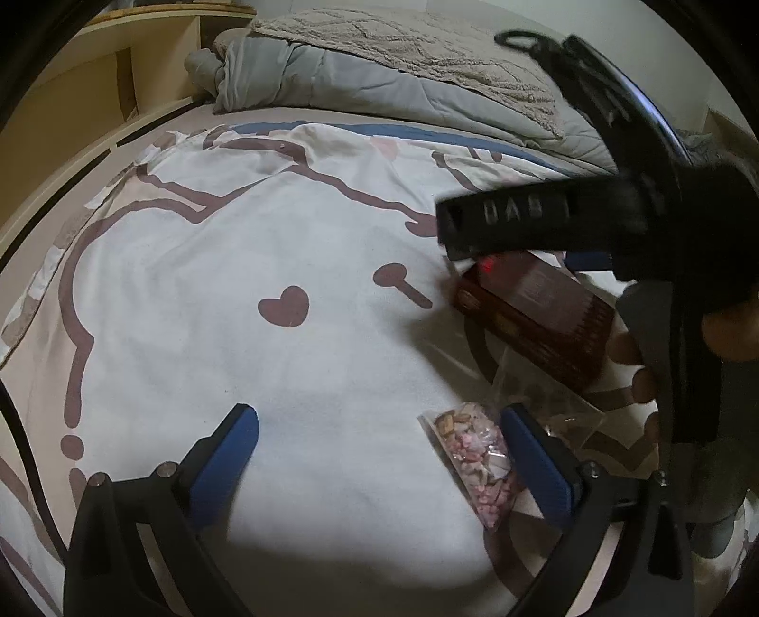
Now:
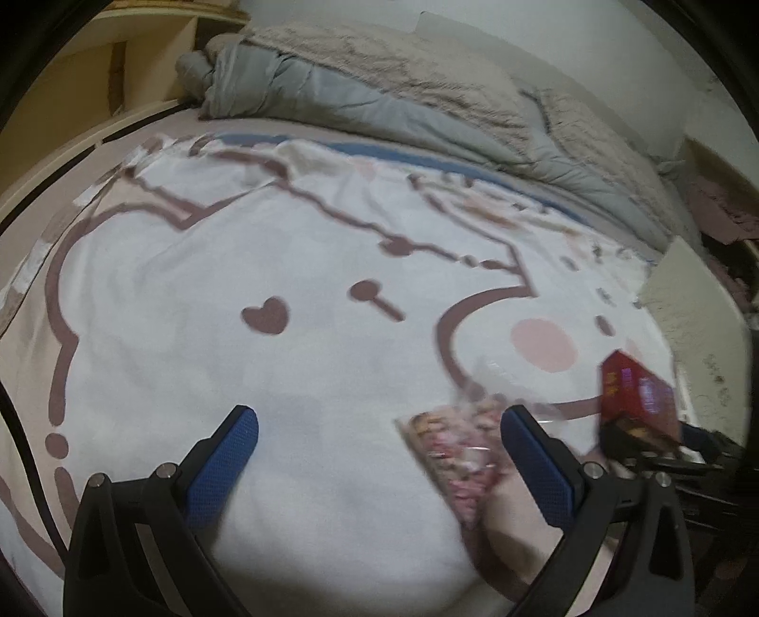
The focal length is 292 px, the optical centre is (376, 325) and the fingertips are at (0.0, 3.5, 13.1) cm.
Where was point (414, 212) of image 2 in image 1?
[442, 189]
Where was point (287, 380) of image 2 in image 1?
[305, 375]
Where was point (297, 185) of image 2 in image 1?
[315, 169]
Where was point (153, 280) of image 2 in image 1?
[167, 277]
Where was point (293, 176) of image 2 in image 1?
[311, 160]
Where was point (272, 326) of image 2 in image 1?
[290, 318]
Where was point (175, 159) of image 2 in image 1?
[188, 153]
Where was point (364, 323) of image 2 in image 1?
[388, 311]
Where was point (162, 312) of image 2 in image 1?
[176, 309]
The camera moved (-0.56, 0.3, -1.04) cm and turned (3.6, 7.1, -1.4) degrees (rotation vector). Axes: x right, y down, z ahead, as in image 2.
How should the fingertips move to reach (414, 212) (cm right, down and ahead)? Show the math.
Match in image 1: (442, 189)
Lens distortion: small
Corrected for the turn = (442, 189) rotated by (-3.6, -7.1, 1.4) degrees = (407, 214)
Shift in x = 407 - 414 = -7 px, too small to triangulate
Estimated depth ~ 23.9 cm
Right of the camera ~ 3.3 cm
Down from the camera ~ -9.8 cm
Offset = (right, down, depth) - fingertips = (3.3, -9.8, 23.9) - (0.0, 3.5, 13.1) = (3.3, -13.3, 10.8) cm
Would the fingertips close on that exact spot? no
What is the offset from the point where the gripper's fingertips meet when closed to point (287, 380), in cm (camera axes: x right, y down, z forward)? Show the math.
Match in image 1: (305, 375)
Lens distortion: too large to triangulate
Estimated depth ~ 12.2 cm
Right of the camera ~ -3.9 cm
Down from the camera ~ 2.4 cm
Offset = (right, down, depth) - fingertips = (-3.9, 2.4, 12.2) - (0.0, 3.5, 13.1) = (-3.9, -1.1, -0.9) cm
Would the fingertips close on that exact spot? maybe
